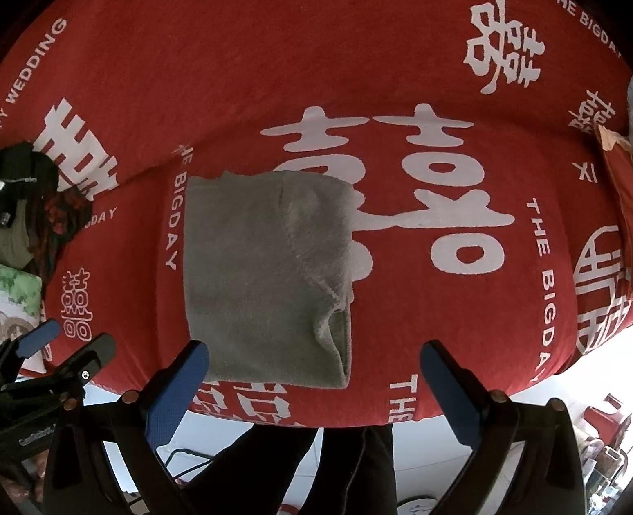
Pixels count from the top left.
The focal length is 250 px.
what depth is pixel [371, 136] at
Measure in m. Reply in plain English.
The depth is 0.365 meters.

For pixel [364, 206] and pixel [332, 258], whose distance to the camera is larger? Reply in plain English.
Pixel [364, 206] is the more distant one.

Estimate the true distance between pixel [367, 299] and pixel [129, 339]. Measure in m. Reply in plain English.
The distance is about 0.437 meters.

